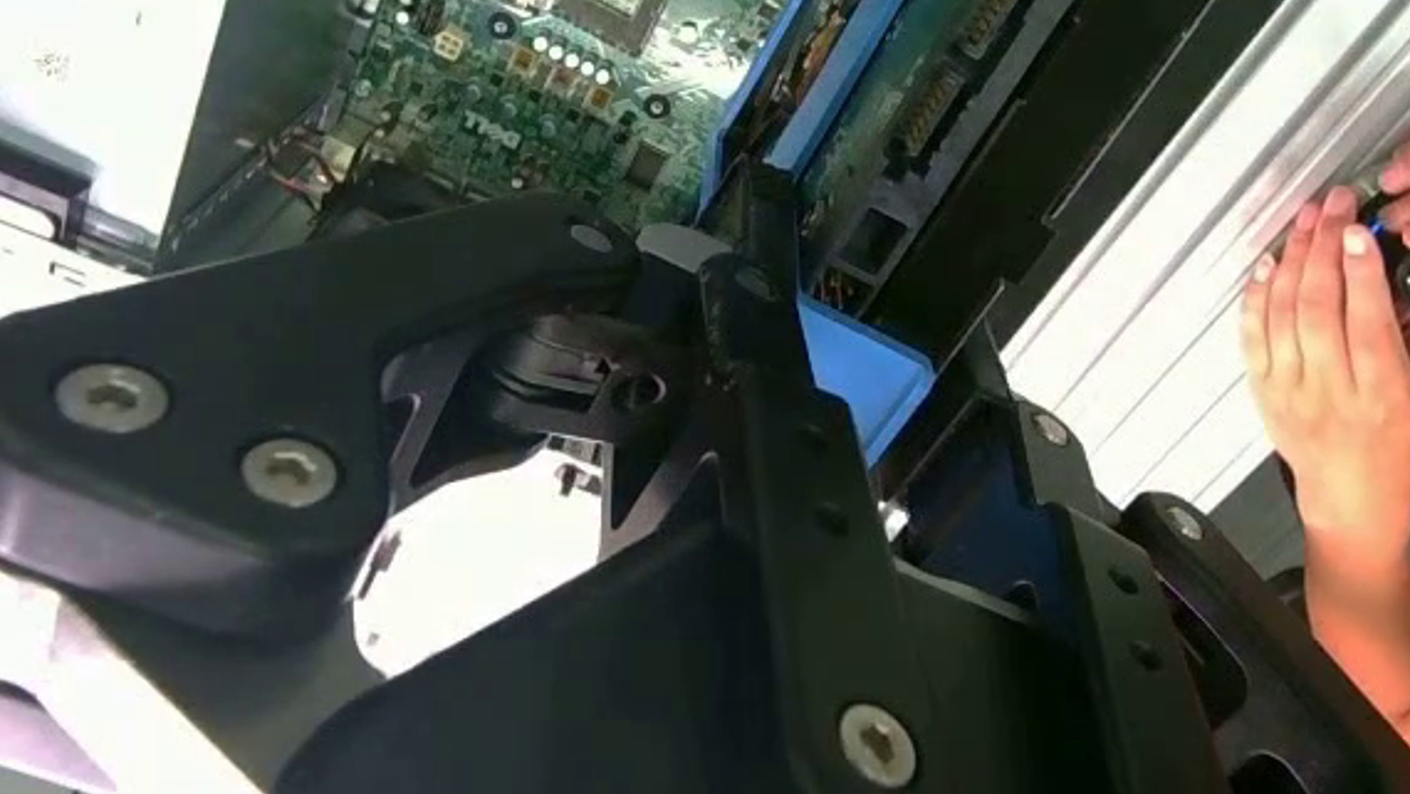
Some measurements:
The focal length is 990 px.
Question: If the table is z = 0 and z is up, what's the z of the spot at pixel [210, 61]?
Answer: 5.0 in.

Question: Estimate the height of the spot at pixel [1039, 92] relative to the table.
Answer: 12.3 in.

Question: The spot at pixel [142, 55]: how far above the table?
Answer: 5.0 in.

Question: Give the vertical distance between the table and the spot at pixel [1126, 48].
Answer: 12.4 in.

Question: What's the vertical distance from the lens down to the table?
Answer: 16.7 in.

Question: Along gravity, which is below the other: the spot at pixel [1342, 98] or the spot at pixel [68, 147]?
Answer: The spot at pixel [1342, 98].

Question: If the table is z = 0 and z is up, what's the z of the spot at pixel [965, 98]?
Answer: 12.2 in.

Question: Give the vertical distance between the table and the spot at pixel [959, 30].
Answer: 12.2 in.

